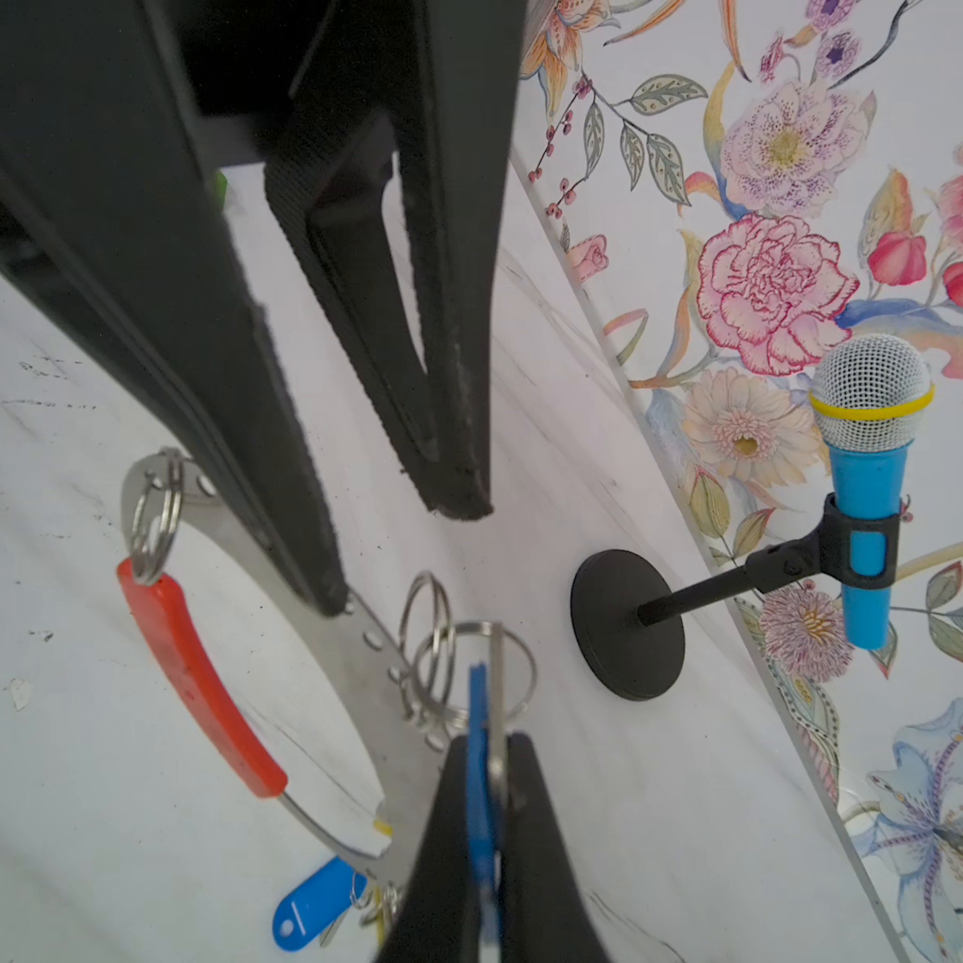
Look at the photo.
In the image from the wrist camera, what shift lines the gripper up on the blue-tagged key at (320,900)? Needs 8.1 centimeters left and 22.2 centimeters down to point at the blue-tagged key at (320,900).
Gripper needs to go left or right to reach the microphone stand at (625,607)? Looks like right.
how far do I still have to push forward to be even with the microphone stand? 28.4 centimeters more.
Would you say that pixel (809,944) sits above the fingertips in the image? No.
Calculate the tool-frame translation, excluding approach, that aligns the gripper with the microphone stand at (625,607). The alignment correction needed for the microphone stand at (625,607) in gripper coordinates is 12.1 centimeters right and 21.9 centimeters down.
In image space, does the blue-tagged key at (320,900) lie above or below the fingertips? The blue-tagged key at (320,900) appears below the fingertips in the image.
